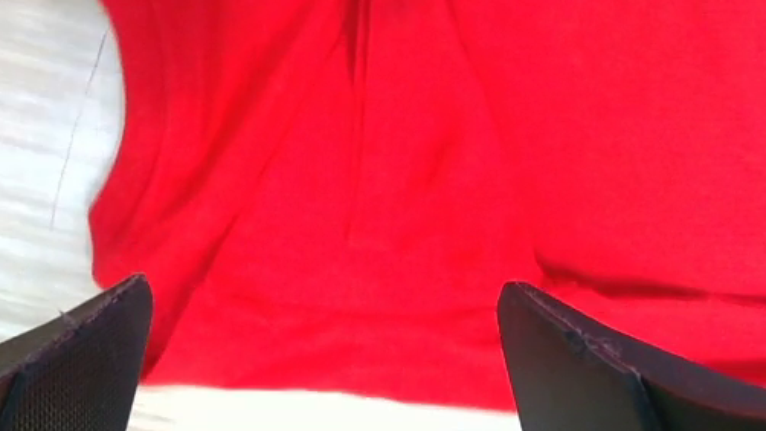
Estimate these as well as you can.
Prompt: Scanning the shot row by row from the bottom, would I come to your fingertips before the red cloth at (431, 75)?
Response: Yes.

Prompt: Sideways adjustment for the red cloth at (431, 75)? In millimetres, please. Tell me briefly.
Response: 45 mm right, approximately.

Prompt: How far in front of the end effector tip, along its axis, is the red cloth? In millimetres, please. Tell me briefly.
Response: Approximately 147 mm.

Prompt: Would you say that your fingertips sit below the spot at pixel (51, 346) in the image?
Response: No.

